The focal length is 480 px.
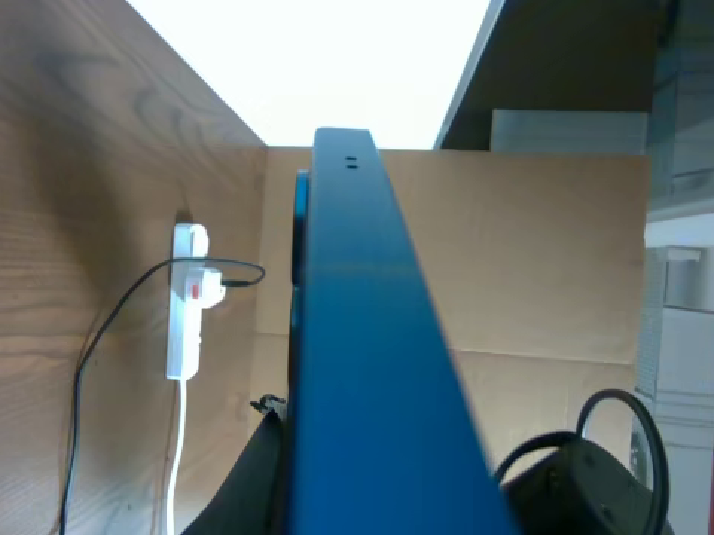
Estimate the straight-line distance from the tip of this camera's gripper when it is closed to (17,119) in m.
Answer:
0.366

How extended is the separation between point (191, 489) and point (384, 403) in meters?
0.771

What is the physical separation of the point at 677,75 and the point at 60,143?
3.613 metres

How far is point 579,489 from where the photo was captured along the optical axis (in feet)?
0.714

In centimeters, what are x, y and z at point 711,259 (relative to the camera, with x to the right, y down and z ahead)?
(208.6, -4.8, 298.2)

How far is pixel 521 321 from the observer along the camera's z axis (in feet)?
3.154

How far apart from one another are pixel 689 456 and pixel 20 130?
3432mm

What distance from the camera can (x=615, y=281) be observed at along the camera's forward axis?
951 millimetres

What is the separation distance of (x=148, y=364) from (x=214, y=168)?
325 mm

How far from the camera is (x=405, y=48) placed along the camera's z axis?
1.948ft

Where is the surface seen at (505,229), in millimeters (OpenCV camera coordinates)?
(285, -74, 960)

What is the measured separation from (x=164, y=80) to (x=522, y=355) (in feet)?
2.585

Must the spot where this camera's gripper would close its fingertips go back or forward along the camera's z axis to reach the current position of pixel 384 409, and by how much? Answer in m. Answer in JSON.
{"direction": "back", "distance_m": 0.034}

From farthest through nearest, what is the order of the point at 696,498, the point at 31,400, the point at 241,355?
the point at 696,498 → the point at 241,355 → the point at 31,400

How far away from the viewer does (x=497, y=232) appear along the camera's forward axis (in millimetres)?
961

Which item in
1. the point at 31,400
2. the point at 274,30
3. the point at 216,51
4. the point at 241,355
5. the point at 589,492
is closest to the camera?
the point at 589,492

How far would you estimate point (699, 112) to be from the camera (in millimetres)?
2990

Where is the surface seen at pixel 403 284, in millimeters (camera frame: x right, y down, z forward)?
(8, 3, 89)

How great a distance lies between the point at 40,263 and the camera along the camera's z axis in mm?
367

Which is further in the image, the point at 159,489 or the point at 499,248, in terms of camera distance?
the point at 499,248

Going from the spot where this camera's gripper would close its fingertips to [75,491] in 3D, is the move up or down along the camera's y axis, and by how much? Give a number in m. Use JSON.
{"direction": "down", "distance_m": 0.176}

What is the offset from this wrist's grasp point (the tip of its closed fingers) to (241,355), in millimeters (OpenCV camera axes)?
(-220, 140, 842)

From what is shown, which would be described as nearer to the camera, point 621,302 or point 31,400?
point 31,400

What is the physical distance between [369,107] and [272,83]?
0.566 ft

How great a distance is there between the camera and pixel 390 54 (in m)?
0.607

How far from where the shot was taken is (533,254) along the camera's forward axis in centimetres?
95.8

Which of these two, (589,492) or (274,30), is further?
(274,30)
